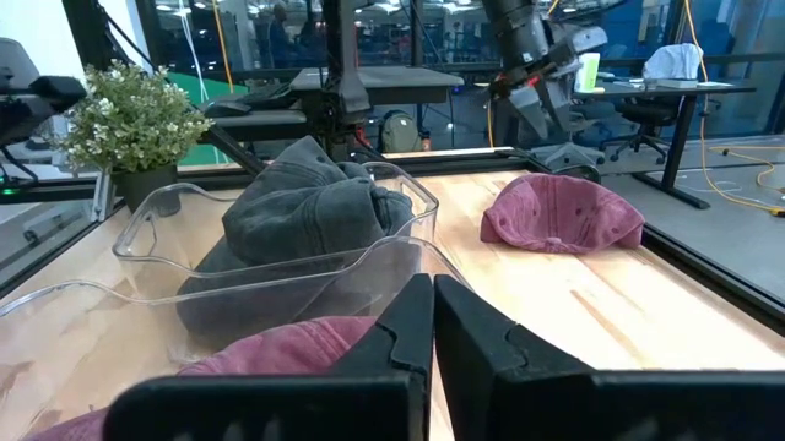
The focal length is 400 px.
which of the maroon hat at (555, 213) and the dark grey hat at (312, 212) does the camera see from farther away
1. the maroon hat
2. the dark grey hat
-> 1
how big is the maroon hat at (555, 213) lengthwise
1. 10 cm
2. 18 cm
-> 2
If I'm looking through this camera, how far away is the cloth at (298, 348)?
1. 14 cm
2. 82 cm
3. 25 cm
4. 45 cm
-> 3
